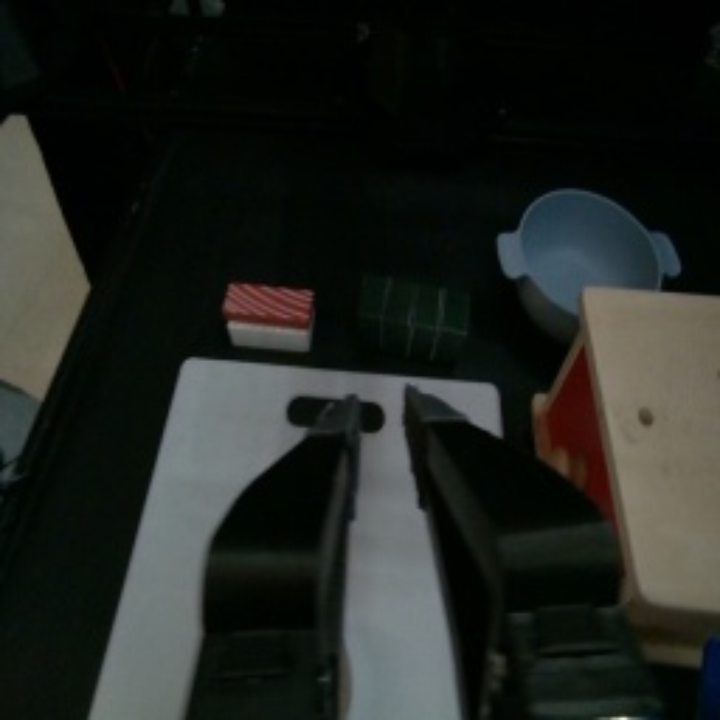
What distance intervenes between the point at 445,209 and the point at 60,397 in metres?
0.39

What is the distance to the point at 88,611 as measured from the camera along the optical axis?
0.946 ft

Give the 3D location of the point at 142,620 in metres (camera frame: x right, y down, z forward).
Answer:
(-0.145, 0.129, 0.287)

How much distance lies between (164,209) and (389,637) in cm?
39.0

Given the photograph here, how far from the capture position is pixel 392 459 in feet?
1.13

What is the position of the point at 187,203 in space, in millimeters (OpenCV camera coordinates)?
(-190, -125, 476)

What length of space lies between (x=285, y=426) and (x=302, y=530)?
0.28 m

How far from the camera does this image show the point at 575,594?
0.07 meters

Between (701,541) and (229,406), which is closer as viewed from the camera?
(701,541)

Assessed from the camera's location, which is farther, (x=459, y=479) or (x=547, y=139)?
(x=547, y=139)

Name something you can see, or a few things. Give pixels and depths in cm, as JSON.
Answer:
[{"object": "dark block", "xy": [423, 305], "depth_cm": 36.5}, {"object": "blue bowl", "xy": [597, 248], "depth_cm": 40.1}, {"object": "red striped block", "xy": [274, 305], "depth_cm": 37.3}, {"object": "drawer", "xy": [662, 423], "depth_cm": 23.7}]

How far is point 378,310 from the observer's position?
1.193 feet

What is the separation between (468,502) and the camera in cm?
8.6

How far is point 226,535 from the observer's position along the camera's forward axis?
74 millimetres

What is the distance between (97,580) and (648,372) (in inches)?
14.30

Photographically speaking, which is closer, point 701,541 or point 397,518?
point 701,541

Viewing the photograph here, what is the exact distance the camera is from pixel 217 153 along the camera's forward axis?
0.52m

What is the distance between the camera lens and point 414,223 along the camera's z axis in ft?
1.54
